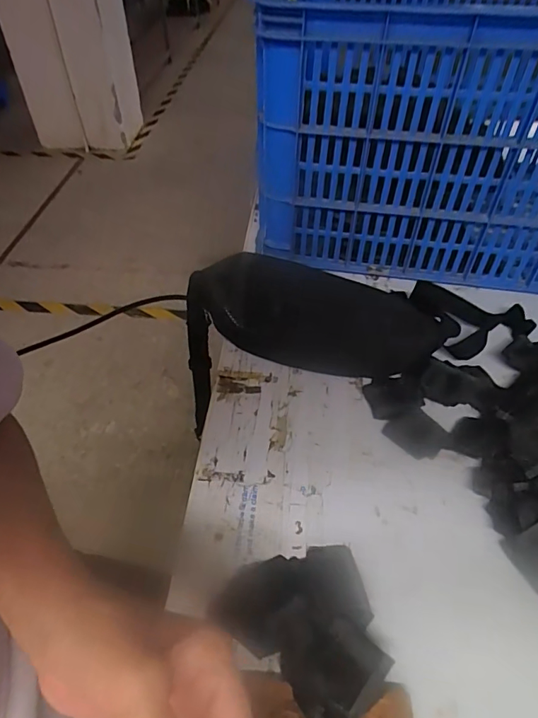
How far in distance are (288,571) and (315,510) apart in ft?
0.201

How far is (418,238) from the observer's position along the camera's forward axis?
61.5cm

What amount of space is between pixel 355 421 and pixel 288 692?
248 millimetres

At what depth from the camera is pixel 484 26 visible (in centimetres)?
43.9

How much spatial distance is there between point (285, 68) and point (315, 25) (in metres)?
0.050

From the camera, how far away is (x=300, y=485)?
0.437 metres

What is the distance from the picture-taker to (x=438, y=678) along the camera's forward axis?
333mm

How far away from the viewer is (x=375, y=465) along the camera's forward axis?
0.453 metres

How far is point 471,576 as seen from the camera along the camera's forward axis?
386 mm

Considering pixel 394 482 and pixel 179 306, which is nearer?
pixel 394 482

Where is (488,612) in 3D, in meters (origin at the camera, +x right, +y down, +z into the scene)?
(0.171, 0.198, 0.366)

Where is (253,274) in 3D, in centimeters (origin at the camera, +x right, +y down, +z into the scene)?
(-1.9, -9.9, 53.7)

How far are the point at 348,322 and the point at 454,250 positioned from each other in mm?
226

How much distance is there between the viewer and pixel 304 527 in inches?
16.20

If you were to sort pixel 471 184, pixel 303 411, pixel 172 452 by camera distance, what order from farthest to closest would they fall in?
pixel 172 452 > pixel 471 184 > pixel 303 411

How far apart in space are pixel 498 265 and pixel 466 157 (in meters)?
0.169

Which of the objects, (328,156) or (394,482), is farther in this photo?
(328,156)

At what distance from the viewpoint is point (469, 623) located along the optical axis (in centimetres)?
36.0

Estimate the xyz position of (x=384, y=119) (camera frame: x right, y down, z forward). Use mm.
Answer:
(135, -281, 544)

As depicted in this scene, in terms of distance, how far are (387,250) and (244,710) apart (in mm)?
553

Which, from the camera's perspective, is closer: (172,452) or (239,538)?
(239,538)

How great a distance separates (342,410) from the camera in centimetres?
50.0

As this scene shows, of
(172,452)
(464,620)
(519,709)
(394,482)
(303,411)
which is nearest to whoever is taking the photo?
(519,709)
